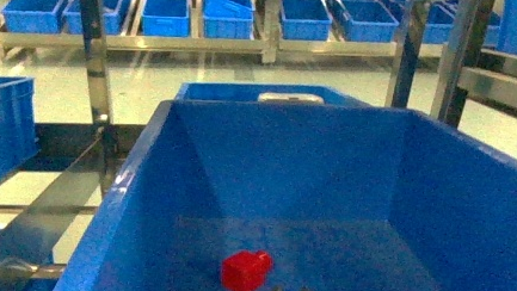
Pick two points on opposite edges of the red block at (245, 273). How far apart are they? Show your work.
Physical size ≈ 5.4 cm
Edge pixels: (220, 273), (268, 273)
Apparent size = 268 − 220 = 48 px
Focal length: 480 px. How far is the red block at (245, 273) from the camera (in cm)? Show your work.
Distance from the camera = focal length × physical size / apparent size = 480 × 5.4 / 48 = 54.0 cm
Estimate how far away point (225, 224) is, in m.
0.681
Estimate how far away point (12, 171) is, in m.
0.947
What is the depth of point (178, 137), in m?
0.620
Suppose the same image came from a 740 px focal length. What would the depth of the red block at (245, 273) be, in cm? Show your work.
Distance from the camera = focal length × physical size / apparent size = 740 × 5.4 / 48 = 83.3 cm
